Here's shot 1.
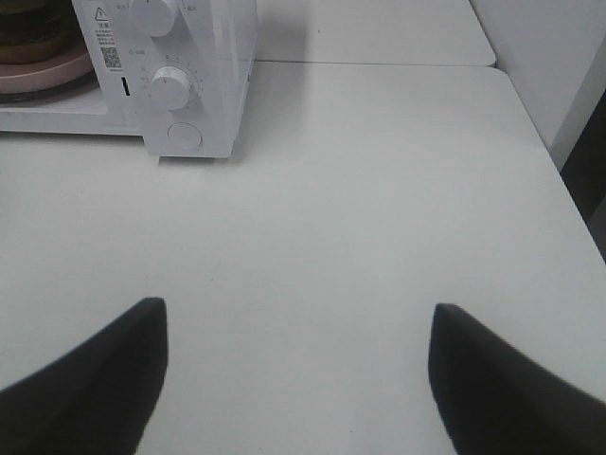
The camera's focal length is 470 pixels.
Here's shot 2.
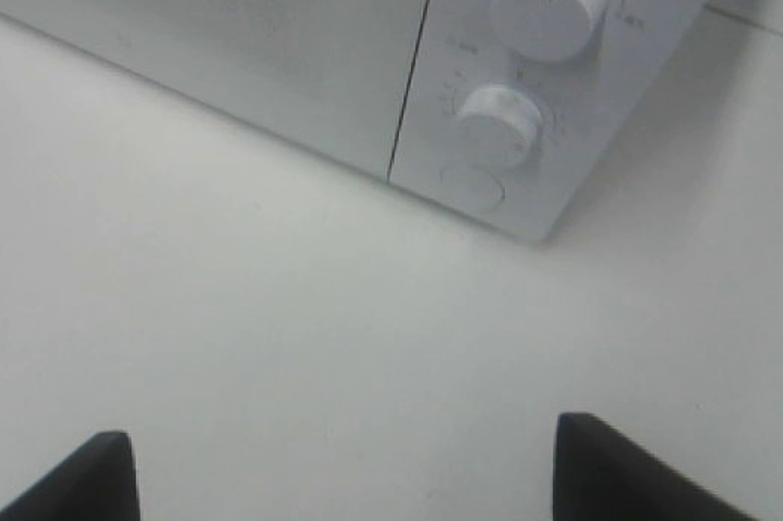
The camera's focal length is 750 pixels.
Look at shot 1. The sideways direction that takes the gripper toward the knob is left.
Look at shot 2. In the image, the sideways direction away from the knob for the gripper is left.
